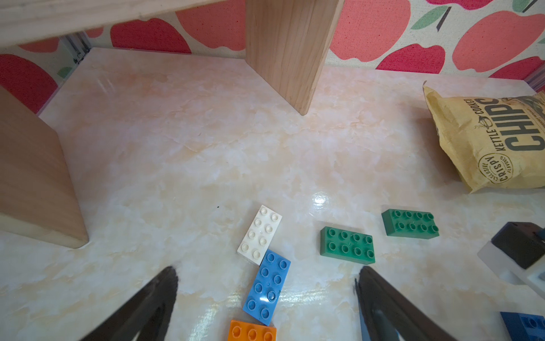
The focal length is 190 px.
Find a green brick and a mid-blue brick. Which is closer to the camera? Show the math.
Green brick: at (343, 244), depth ~ 24.4 cm
Mid-blue brick: at (264, 295), depth ~ 20.8 cm
Depths: 20.8 < 24.4
Closer: mid-blue brick
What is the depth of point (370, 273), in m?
0.087
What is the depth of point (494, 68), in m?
0.529
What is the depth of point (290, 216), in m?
0.275
